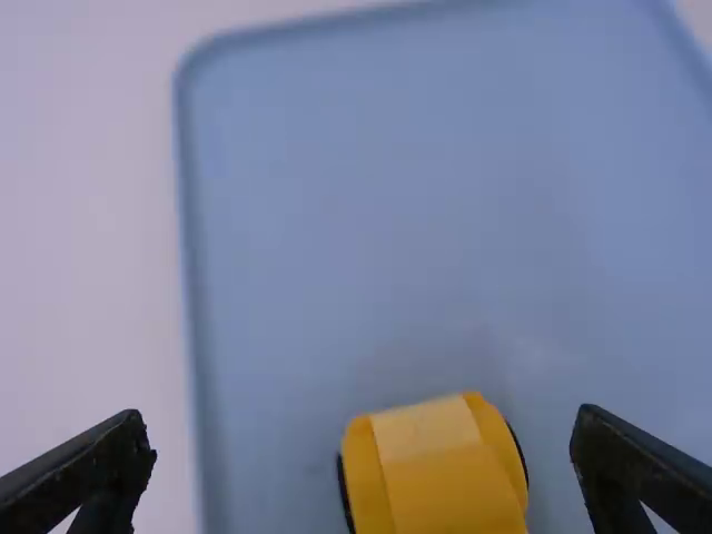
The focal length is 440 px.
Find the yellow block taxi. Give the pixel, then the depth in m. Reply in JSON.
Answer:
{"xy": [446, 473], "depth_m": 0.126}

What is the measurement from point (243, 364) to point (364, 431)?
0.211ft

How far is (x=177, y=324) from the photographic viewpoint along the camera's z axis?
0.625ft

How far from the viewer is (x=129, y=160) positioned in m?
0.22

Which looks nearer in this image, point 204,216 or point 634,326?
point 634,326

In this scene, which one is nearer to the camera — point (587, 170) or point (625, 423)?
point (625, 423)

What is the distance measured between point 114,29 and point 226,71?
0.08 m

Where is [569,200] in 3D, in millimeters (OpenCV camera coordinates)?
(99, -33, 203)

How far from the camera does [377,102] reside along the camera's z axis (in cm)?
22.6

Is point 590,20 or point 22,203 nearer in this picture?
point 22,203

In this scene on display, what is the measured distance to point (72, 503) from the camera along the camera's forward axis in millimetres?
71

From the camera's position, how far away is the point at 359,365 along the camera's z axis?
0.18m

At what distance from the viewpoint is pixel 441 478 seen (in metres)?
0.12

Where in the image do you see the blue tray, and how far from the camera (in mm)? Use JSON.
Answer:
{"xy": [323, 211], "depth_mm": 205}

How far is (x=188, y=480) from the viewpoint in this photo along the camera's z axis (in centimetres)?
16.9

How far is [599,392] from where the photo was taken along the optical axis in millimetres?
173

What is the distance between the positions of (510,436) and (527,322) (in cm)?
6.3

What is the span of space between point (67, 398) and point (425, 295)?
15.7 cm

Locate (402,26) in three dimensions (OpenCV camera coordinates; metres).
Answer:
(0.025, -0.139, 0.244)
